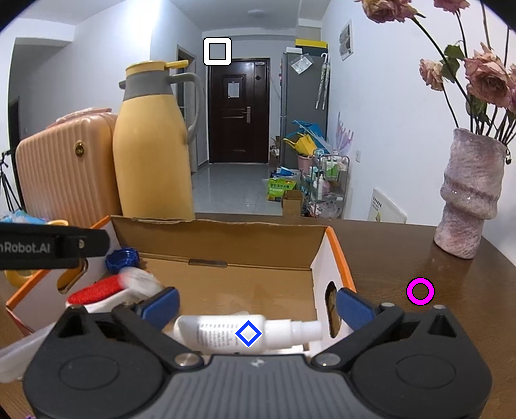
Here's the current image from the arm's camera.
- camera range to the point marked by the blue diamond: 5.5 inches
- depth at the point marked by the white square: 138.7 inches
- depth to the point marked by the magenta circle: 11.1 inches
